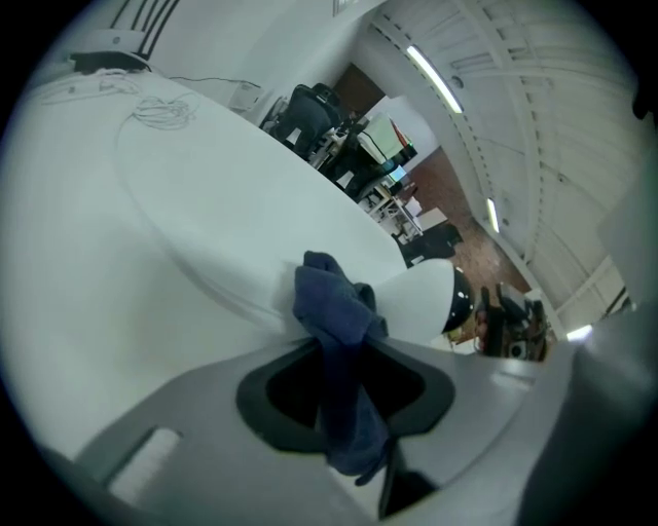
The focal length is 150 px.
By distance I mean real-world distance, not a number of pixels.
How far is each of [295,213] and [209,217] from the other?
0.11 metres

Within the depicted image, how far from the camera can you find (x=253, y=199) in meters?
0.15

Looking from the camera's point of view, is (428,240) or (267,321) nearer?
(267,321)

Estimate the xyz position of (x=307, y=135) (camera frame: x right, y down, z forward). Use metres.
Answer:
(-0.267, -1.224, 1.249)

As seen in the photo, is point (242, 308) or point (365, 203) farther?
point (365, 203)

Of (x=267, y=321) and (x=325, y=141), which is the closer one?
(x=267, y=321)

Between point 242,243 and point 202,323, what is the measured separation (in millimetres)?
69

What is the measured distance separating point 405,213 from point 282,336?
261.6 cm

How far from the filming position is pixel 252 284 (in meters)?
0.11

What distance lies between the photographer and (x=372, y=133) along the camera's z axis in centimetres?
94.3

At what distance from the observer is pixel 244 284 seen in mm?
102

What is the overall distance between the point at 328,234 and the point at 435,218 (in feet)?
20.64

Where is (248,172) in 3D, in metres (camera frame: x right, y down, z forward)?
(-0.114, -0.117, 0.172)

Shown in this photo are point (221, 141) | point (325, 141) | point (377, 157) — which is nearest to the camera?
point (221, 141)

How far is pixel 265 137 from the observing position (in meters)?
0.27

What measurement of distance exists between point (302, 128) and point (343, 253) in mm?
1603

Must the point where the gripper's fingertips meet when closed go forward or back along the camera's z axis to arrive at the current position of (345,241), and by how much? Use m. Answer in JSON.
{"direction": "forward", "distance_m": 0.140}

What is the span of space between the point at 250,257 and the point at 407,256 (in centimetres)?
192.2

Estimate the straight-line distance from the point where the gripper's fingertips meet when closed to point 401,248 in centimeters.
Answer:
185.9

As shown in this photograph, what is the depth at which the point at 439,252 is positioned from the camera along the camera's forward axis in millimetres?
1622

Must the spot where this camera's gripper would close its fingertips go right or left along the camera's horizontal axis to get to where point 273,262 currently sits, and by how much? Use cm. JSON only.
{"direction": "left", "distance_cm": 6.2}

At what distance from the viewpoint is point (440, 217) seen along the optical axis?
4.91m

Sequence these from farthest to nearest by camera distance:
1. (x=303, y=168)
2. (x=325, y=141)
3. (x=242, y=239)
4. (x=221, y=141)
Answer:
1. (x=325, y=141)
2. (x=303, y=168)
3. (x=221, y=141)
4. (x=242, y=239)

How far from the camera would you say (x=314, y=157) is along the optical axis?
1.53m

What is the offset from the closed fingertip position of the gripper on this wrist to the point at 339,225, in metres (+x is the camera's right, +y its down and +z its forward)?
(0.000, -0.116, 0.158)

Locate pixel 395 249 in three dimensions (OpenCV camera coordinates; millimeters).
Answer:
(176, -36, 441)

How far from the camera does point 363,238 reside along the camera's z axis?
0.31 metres
